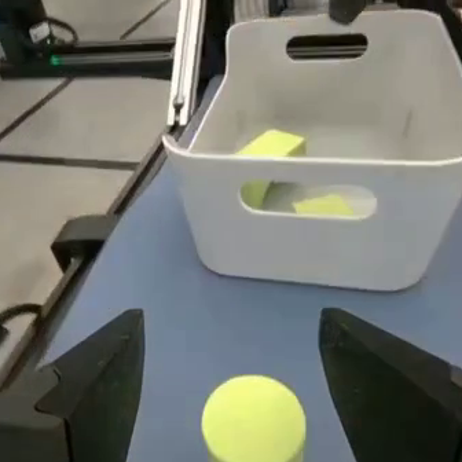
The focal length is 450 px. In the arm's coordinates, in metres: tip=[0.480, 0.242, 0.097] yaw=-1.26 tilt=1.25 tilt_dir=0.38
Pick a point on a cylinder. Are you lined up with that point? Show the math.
Cylinder: pixel (253, 421)
Where the gripper would land if it went straight down: (245, 404)
Error right in the picture ~ 0.001 m
Error up in the picture ~ -0.006 m
Picture right, in the arm's axes = (cos(yaw), sin(yaw)) = (cos(-1.26), sin(-1.26)) = (0.306, -0.952)
Picture up, in the arm's axes = (-sin(yaw), cos(yaw)) = (0.952, 0.306)
Move = error right * picture right + error up * picture up = 0.001 * (0.306, -0.952) + (-0.006) * (0.952, 0.306) = (-0.005, -0.003) m
Goal = tip + move = (0.480, 0.242) + (-0.005, -0.003) = (0.475, 0.239) m
Distance to move = sqrt((-0.005)**2 + (-0.003)**2) = 0.006 m
Lined up (within 0.02 m)? 0.006 < 0.02, so yes
